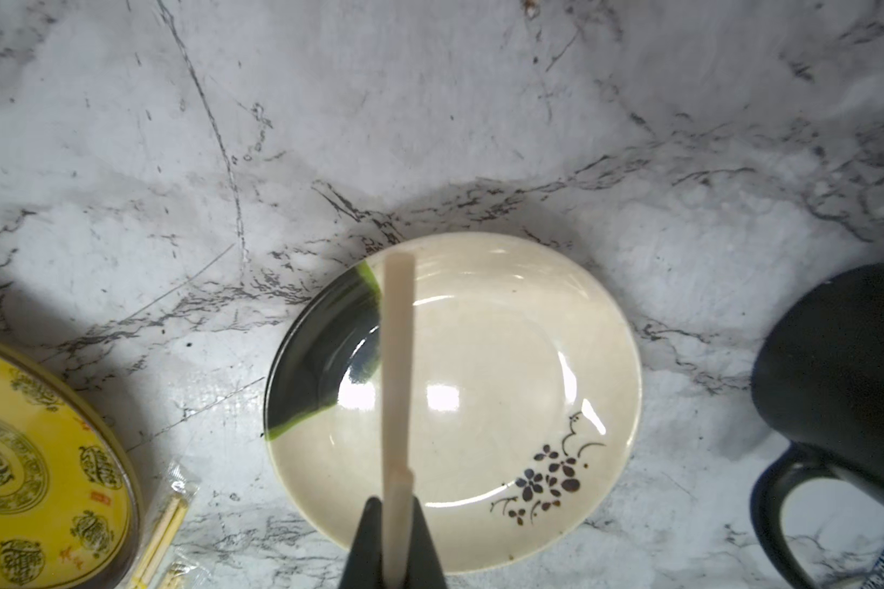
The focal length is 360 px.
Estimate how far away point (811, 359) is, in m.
0.147
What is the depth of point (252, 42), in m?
0.120
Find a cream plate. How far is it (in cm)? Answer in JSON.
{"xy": [504, 335], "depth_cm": 15.0}
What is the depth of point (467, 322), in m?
0.148
